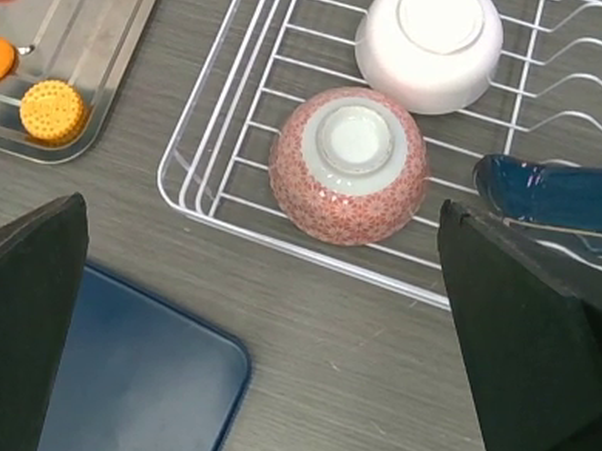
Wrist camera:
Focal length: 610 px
How much jaw opening does the pink patterned bowl require, in millimetres? No need to be exact. -> About 107 mm.
Can you tell how far the dish rack is from the camera, in millimetres? No need to be exact. -> Depth: 477 mm.
